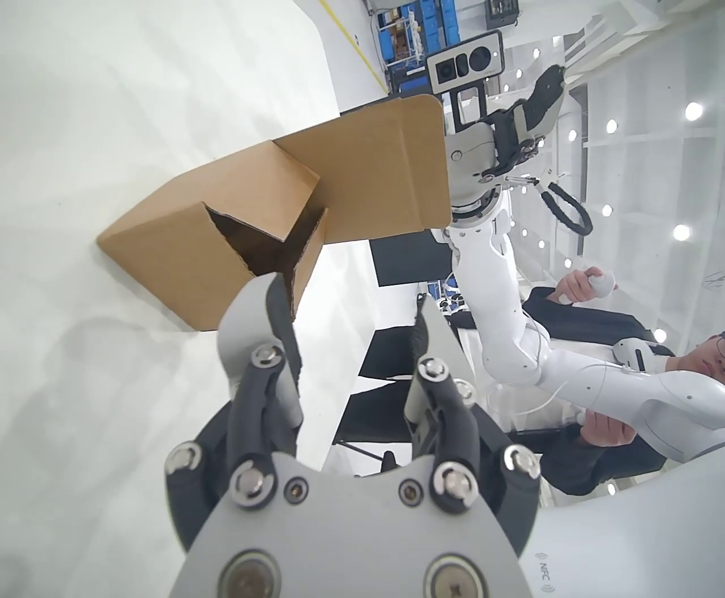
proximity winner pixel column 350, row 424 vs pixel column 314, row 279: pixel column 314, row 279
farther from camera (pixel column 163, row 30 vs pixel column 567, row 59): pixel column 567, row 59
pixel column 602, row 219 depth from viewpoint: 600.6 cm
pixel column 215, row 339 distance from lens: 21.2 cm
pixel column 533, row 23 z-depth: 503.2 cm
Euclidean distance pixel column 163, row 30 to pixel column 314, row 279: 27.4 cm
